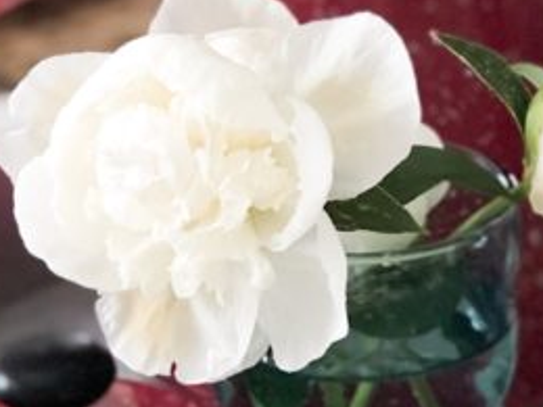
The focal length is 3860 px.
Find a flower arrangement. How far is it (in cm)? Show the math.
Position in the image: (335, 259)
Edges: (53, 61), (502, 387)
Size in pixels = sqrt((502 - 53)^2 + (387 - 61)^2) = 555 px
Real size: about 13.7 cm
Depth = focal length * real size / size in pixels = 3860 * 13.7 / 555 = 95.3 cm
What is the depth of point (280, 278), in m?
0.913
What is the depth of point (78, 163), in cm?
89.9
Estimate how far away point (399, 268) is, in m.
0.982
